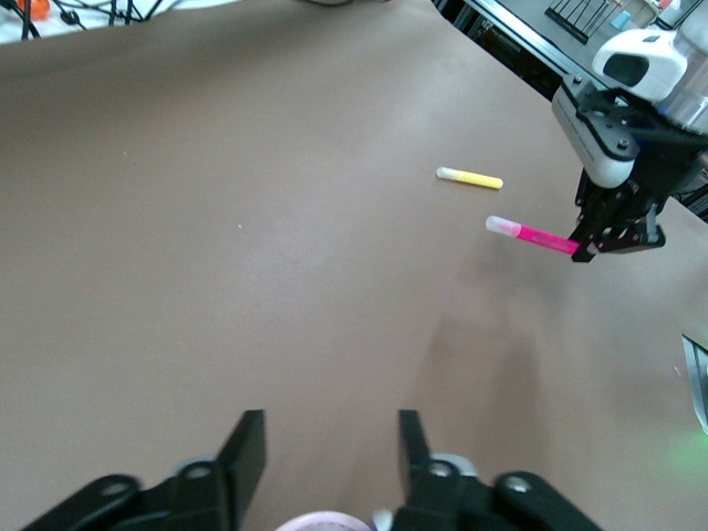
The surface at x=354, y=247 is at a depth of 19.2 inches.
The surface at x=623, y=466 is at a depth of 18.7 inches.
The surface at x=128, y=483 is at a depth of 4.3 inches.
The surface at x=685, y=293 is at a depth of 31.8 inches.
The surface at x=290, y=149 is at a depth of 21.2 inches.
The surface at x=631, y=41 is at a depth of 13.0 inches.
